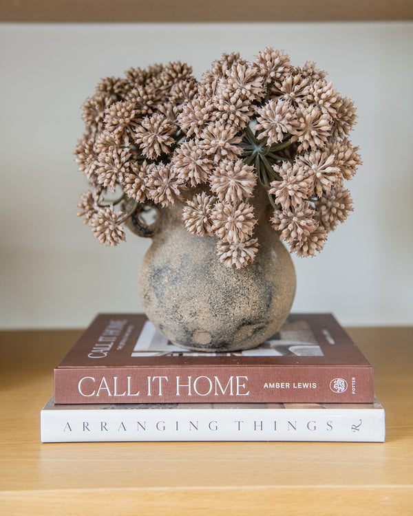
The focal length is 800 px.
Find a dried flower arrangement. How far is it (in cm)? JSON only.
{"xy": [221, 151], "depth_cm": 63.5}
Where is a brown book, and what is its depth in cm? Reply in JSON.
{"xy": [214, 377], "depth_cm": 67.8}
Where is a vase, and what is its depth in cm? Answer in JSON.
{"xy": [213, 285], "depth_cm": 68.9}
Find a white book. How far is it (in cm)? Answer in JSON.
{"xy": [211, 422], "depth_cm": 66.9}
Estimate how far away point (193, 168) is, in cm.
64.1
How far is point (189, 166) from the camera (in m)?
0.64
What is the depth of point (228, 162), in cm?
63.4
